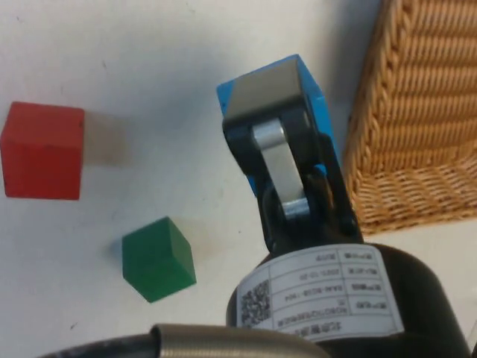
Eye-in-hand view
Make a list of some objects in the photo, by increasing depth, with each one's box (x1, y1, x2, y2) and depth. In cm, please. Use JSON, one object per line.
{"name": "red block", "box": [0, 102, 85, 200], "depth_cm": 30.0}
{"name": "green block", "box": [122, 217, 196, 303], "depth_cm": 39.7}
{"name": "brown wicker basket", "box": [343, 0, 477, 234], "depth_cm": 41.9}

